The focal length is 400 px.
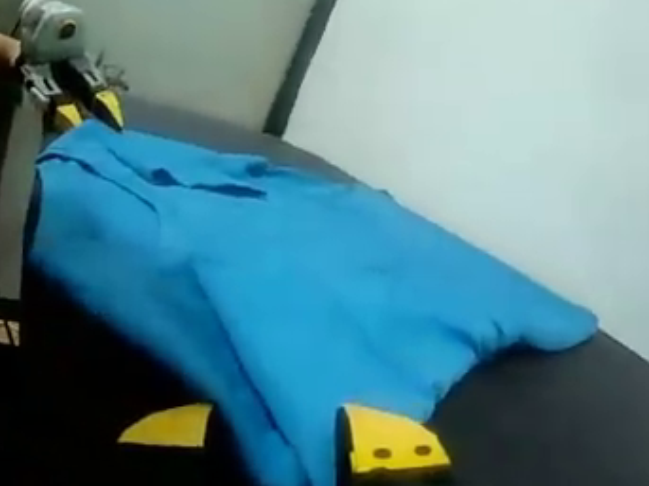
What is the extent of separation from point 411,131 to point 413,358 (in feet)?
2.475

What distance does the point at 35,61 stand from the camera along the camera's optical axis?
32.9 cm

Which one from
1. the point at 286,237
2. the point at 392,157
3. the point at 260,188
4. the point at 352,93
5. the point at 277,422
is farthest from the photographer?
the point at 352,93

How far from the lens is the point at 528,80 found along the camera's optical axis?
2.156 ft

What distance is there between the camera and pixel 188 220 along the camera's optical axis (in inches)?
10.71

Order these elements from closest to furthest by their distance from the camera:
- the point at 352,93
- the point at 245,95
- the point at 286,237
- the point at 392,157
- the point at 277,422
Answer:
the point at 277,422 < the point at 286,237 < the point at 392,157 < the point at 352,93 < the point at 245,95

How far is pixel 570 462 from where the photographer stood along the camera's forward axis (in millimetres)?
167

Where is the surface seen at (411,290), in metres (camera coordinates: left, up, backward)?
(-0.066, -0.036, -0.298)

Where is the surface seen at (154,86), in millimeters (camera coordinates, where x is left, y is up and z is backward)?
(465, 435, -973)

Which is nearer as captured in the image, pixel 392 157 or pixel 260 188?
pixel 260 188

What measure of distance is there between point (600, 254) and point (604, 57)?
1.154 feet

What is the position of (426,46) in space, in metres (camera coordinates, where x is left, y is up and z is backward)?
(-0.251, 0.458, -0.842)

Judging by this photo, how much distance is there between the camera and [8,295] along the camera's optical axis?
3.178ft

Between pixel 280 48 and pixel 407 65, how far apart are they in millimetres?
450

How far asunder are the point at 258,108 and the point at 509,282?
974 mm

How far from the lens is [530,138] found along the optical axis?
0.658m

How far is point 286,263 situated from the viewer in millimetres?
255

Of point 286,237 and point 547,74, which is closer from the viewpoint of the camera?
point 286,237

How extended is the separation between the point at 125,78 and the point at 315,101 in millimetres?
547

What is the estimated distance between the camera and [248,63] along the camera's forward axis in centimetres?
109.6

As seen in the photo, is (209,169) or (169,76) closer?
(209,169)

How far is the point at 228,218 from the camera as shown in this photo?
0.304m

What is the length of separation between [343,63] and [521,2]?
0.539 meters
